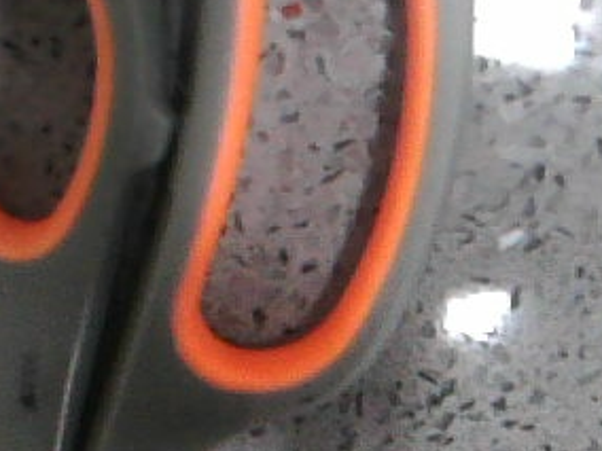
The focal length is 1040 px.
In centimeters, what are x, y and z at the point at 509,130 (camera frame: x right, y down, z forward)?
(2.6, -1.2, 13.8)

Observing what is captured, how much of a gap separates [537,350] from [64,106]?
72 mm

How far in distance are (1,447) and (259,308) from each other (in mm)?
41

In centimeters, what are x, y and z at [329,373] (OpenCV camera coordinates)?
(0.4, 2.0, 13.9)

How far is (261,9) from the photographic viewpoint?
0.127 m

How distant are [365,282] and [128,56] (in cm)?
4.2

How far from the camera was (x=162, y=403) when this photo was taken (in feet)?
0.453

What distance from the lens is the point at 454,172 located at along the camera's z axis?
0.136 m

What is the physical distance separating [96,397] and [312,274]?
34 millimetres

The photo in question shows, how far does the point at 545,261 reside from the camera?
0.468 ft

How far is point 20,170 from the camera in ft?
0.456

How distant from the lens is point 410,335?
0.479ft

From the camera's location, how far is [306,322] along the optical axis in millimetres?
145

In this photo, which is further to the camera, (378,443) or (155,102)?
(378,443)

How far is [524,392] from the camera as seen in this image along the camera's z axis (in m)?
0.148

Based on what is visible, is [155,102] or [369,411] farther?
[369,411]

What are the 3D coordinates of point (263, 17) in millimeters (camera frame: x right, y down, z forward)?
(-5, -25, 128)

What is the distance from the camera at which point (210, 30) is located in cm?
12.5
